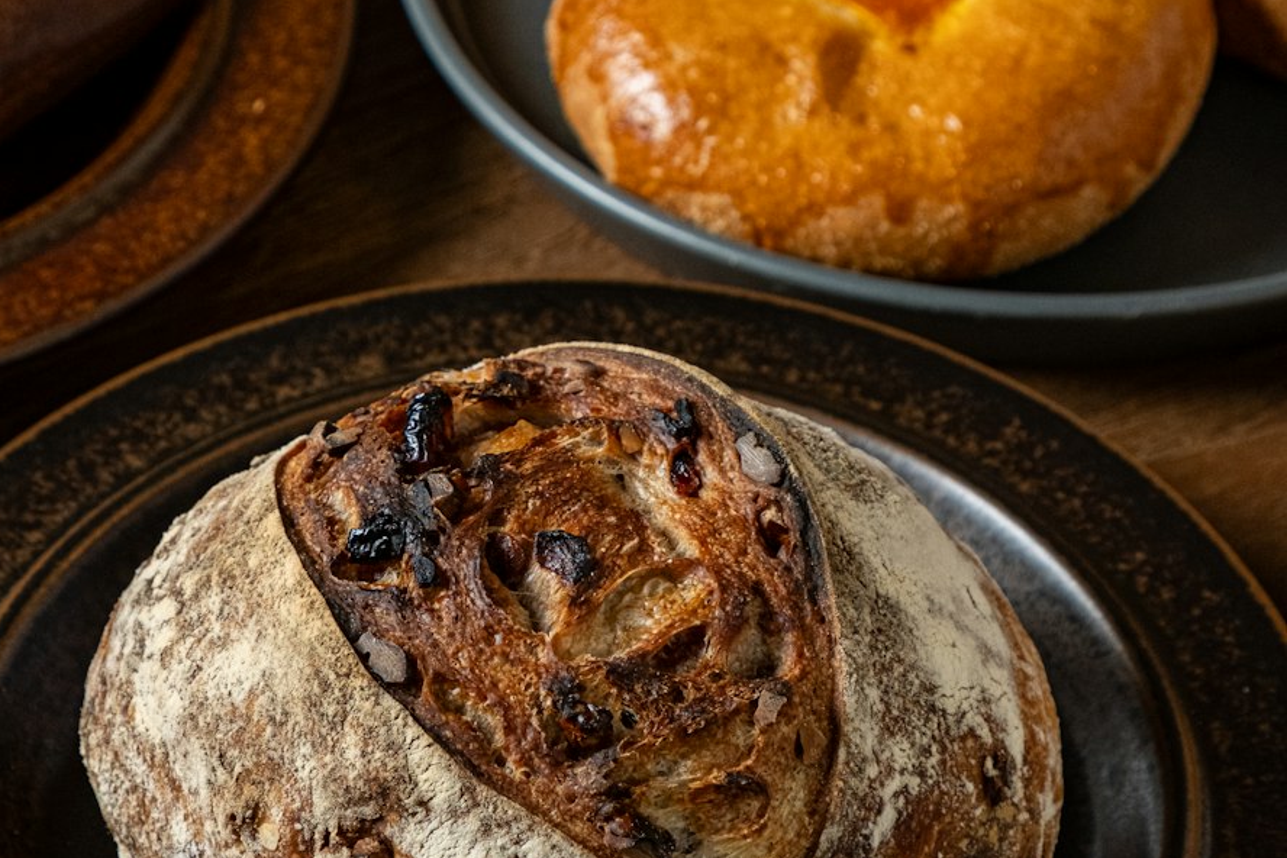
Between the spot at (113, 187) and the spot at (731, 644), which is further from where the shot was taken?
The spot at (113, 187)
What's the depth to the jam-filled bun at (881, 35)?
51.0 centimetres
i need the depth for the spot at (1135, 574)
44.1 centimetres
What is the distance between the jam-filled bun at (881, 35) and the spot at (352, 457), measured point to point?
15.0 centimetres
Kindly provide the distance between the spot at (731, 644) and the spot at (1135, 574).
8.2 centimetres
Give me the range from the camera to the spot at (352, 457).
40.5 centimetres
